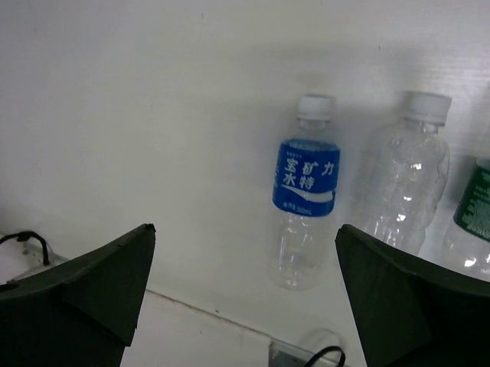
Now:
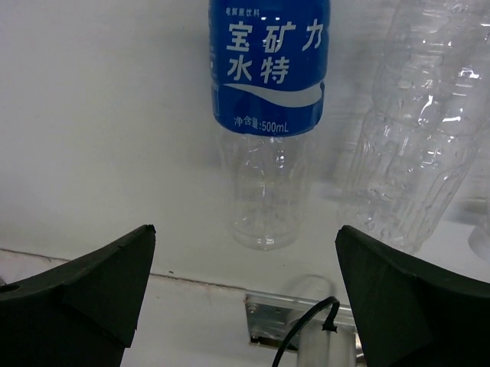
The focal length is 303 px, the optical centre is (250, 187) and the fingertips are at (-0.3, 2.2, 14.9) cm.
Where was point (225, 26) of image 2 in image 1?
[285, 158]
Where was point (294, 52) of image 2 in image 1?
[317, 175]
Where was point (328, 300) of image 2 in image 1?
[335, 348]
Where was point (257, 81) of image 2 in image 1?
[297, 186]
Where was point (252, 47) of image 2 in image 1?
[296, 170]
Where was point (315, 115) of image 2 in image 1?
[328, 208]
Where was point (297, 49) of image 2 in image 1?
[319, 174]
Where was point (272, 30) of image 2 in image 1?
[306, 164]
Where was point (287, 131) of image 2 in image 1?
[311, 214]
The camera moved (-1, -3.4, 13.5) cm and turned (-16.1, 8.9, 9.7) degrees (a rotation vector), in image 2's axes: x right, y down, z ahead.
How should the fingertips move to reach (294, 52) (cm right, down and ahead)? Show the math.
Same point in image 1: (317, 175)
Lens distortion: small
With the camera's turn undone = (317, 175) rotated by (16.1, -8.9, -9.7) degrees = (261, 80)
Disparity in x = 261 - 294 = -33 px
Pixels from centre = 261 - 250 = 11 px
Depth = (focal length * move right - pixels from centre * move ahead) / disparity = (303 * (-1) - 11 * 13.5) / (-33) = (-303 - 148.5) / (-33) = -451.5 / (-33) = 13.7 cm
Right of the camera = (x - centre x) * depth / focal length = (294 - 250) * 13.7 / 303 = 2.0 cm
Down from the camera = (y - centre y) * depth / focal length = (52 - 187) * 13.7 / 303 = -6.1 cm
Offset = (right, down, depth) - fingertips = (2.0, -6.1, 13.7) - (-0.3, 2.2, 14.9) = (2.3, -8.3, -1.2) cm
Is that point where the fingertips would close? no
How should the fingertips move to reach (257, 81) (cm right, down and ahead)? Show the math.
Same point in image 1: (297, 186)
Lens distortion: small, but the point shifts too little to triangulate reliably
Depth ~ 14.4 cm
Right of the camera = (x - centre x) * depth / focal length = (257 - 250) * 14.4 / 303 = 0.3 cm
Down from the camera = (y - centre y) * depth / focal length = (81 - 187) * 14.4 / 303 = -5.0 cm
Offset = (right, down, depth) - fingertips = (0.3, -5.0, 14.4) - (-0.3, 2.2, 14.9) = (0.6, -7.2, -0.5) cm
Is that point where the fingertips would close? no
